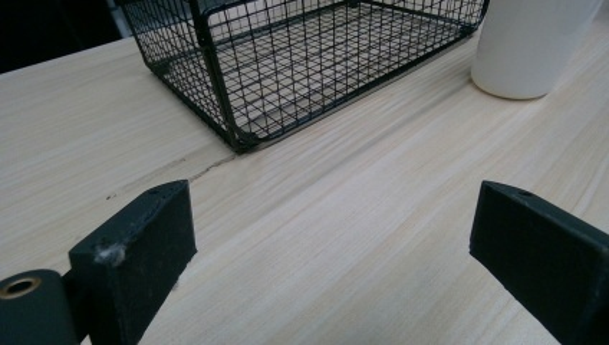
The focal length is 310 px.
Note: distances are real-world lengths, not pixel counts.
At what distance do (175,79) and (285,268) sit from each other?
0.209 meters

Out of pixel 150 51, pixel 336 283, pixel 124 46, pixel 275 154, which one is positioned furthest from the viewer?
pixel 124 46

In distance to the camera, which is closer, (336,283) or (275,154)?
(336,283)

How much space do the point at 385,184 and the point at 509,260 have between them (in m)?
0.114

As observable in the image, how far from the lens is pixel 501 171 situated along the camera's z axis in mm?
196

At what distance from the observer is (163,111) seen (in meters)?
0.279

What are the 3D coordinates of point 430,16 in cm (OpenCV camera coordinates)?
(15.8, -19.7, 39.1)

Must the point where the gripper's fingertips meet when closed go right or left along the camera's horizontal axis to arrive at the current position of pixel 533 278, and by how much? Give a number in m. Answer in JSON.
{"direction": "right", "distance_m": 0.045}

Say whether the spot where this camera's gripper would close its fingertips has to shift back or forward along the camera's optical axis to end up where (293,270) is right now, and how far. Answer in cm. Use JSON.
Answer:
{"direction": "forward", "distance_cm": 4.2}

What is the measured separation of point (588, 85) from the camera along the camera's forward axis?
26.4 cm

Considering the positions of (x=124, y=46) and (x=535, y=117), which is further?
(x=124, y=46)

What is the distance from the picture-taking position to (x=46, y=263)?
0.551 ft

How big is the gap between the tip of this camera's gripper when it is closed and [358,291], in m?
0.060

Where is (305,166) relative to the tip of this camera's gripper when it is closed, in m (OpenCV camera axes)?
(-0.009, -0.012, 0.099)

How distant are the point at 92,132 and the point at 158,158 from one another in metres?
0.081

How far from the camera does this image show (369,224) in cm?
17.3

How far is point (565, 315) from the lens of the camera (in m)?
0.067

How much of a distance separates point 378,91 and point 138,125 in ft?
0.691

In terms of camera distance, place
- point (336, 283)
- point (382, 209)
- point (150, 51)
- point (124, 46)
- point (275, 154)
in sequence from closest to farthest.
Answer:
point (336, 283) → point (382, 209) → point (275, 154) → point (150, 51) → point (124, 46)

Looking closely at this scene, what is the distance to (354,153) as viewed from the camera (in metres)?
0.218

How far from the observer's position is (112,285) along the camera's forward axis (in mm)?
55

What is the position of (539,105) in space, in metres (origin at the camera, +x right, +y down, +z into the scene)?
(0.187, -0.054, 0.247)

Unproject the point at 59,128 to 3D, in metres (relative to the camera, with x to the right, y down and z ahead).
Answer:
(-0.213, -0.038, 0.268)

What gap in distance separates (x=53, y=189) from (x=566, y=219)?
271 millimetres

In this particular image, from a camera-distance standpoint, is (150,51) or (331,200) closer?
(331,200)

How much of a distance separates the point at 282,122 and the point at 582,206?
0.643ft

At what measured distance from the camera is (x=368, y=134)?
0.234 m
